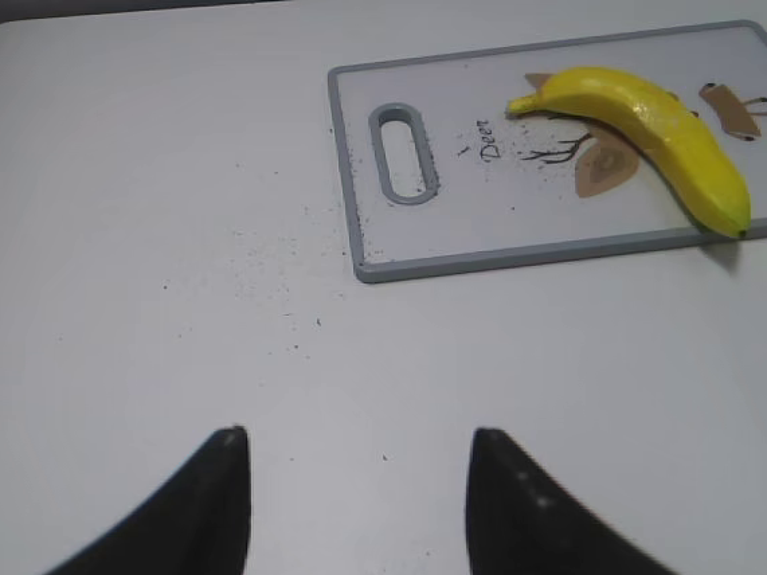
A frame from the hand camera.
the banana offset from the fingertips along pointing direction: 362 mm
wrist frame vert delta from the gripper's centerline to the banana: up by 33 mm
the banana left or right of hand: right
